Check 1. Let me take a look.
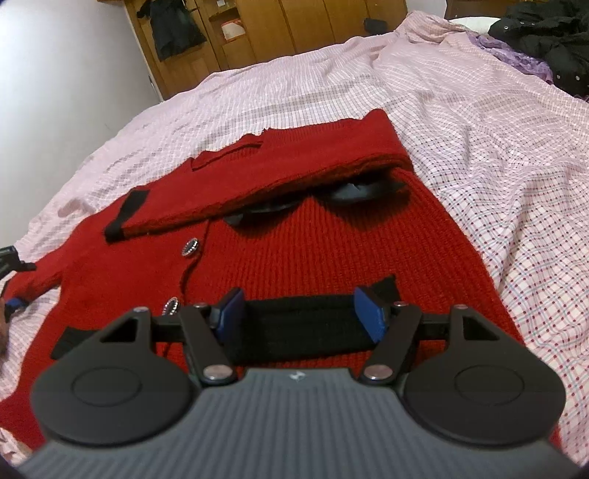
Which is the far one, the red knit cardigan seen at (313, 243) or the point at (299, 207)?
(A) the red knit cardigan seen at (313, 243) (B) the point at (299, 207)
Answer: (B) the point at (299, 207)
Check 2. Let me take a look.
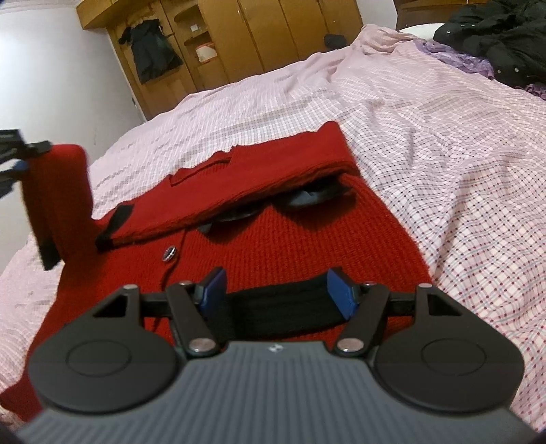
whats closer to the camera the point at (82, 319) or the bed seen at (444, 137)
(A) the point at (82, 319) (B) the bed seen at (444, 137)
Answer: (A) the point at (82, 319)
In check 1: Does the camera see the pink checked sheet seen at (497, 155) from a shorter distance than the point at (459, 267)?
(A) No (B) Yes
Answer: (A) No
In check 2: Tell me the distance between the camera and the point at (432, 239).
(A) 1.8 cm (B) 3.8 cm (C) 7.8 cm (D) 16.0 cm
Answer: (D) 16.0 cm
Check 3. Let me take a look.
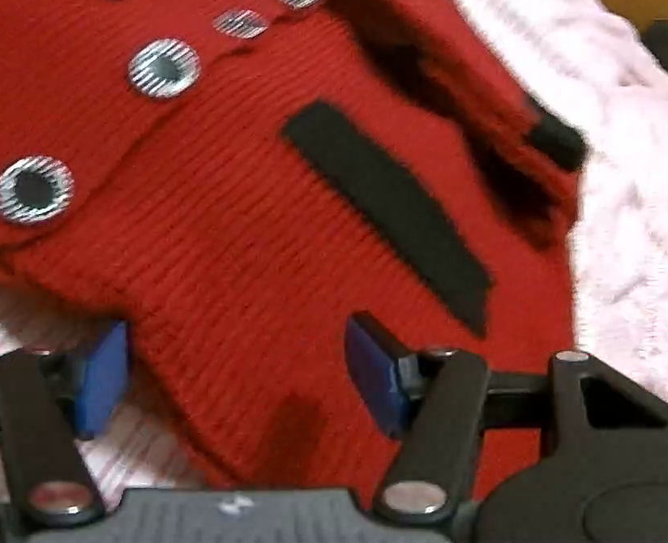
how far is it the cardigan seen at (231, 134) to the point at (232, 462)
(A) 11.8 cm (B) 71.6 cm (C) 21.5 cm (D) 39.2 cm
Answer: (A) 11.8 cm
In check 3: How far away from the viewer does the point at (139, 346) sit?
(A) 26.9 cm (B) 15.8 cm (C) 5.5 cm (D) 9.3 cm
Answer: (B) 15.8 cm
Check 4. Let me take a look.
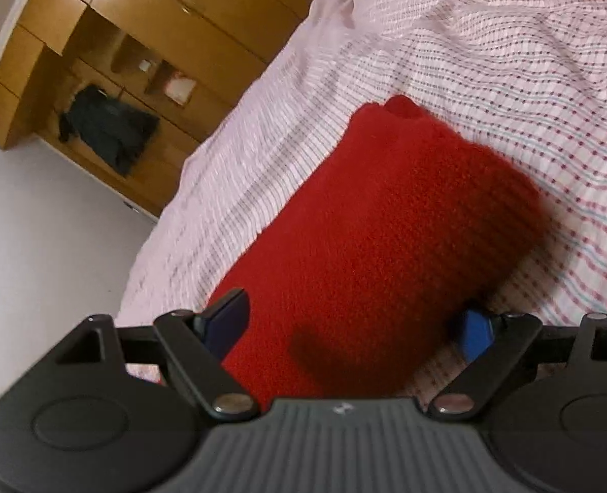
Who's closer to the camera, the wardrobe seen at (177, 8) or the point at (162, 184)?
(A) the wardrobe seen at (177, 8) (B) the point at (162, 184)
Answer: (A) the wardrobe seen at (177, 8)
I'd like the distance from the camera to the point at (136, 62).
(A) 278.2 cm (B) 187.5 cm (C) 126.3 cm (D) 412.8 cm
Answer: (A) 278.2 cm
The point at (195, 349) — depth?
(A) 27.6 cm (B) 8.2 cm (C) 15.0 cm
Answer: (B) 8.2 cm
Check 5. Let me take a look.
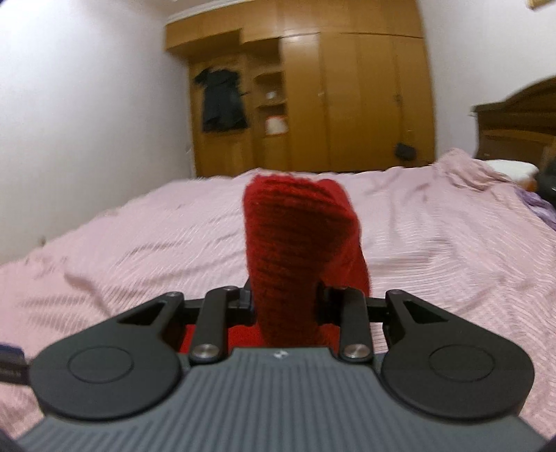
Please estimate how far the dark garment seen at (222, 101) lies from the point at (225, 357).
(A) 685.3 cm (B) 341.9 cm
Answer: (B) 341.9 cm
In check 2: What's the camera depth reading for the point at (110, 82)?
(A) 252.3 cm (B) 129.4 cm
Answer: (A) 252.3 cm
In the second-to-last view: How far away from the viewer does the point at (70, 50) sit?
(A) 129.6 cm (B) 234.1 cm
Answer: (B) 234.1 cm
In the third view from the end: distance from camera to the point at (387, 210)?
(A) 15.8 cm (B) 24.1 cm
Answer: (B) 24.1 cm
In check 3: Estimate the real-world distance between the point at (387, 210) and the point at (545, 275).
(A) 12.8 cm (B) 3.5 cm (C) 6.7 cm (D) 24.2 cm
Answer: (A) 12.8 cm
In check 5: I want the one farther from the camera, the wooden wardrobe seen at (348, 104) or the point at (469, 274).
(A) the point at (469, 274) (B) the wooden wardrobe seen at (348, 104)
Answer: (B) the wooden wardrobe seen at (348, 104)
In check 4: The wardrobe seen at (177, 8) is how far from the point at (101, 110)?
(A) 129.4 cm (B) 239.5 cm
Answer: (A) 129.4 cm
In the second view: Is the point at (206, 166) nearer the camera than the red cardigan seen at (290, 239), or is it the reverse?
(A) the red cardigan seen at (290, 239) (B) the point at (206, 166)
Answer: (A) the red cardigan seen at (290, 239)
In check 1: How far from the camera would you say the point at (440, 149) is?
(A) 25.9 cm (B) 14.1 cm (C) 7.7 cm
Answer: (A) 25.9 cm
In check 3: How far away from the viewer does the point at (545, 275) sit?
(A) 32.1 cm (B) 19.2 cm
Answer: (A) 32.1 cm
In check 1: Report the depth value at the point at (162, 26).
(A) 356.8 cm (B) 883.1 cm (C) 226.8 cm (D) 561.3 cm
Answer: (C) 226.8 cm
